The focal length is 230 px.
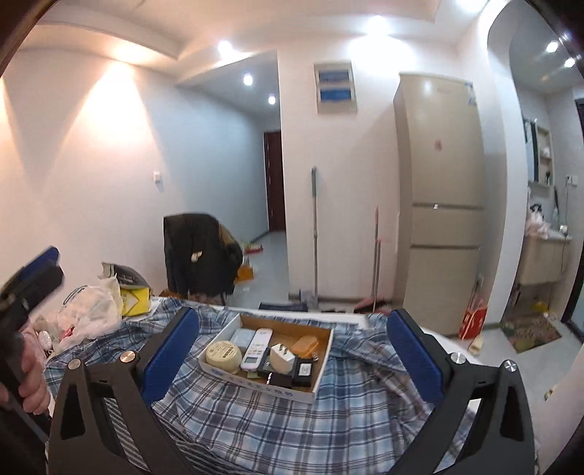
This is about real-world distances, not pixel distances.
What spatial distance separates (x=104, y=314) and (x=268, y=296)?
5.984 ft

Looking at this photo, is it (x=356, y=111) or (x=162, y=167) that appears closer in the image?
(x=356, y=111)

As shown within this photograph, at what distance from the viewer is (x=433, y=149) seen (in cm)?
101.8

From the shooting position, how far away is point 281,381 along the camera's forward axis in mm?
344

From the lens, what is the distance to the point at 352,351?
407 mm

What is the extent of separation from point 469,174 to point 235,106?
3602 mm

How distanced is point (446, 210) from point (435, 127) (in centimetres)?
50.0

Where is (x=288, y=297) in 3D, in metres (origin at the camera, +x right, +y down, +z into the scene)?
(-0.029, 0.527, 2.177)

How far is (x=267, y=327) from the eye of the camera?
0.524 m

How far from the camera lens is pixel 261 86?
2529mm

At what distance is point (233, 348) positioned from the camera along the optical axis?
1.337ft

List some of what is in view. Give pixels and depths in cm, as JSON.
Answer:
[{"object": "blue plaid cloth", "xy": [285, 431], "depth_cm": 26.4}, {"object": "tall fridge", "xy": [442, 197], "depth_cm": 107.9}, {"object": "broom", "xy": [376, 255], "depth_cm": 153.2}, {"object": "mop", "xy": [315, 234], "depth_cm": 185.9}, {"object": "pale blue pack", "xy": [242, 336], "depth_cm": 48.3}, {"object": "yellow packet", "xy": [136, 300], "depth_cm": 59.8}]

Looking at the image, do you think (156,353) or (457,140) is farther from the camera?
(457,140)

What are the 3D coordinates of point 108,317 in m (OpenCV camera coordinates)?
(-0.494, 0.199, 0.435)

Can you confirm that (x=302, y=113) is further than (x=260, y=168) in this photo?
No

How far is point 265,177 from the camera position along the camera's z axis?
463.4 centimetres

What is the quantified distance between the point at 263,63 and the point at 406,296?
248.5 cm

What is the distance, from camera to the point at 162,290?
6.681 feet
